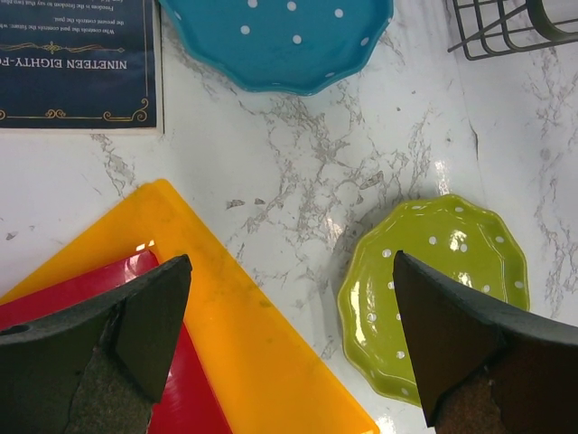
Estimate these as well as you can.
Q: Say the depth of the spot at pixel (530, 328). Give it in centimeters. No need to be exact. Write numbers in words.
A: seven centimetres
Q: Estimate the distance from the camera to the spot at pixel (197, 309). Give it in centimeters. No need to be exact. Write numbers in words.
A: thirty centimetres
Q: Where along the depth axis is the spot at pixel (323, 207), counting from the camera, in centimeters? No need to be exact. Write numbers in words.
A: thirty-two centimetres
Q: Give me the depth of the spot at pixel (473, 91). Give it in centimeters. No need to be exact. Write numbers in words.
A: thirty-four centimetres
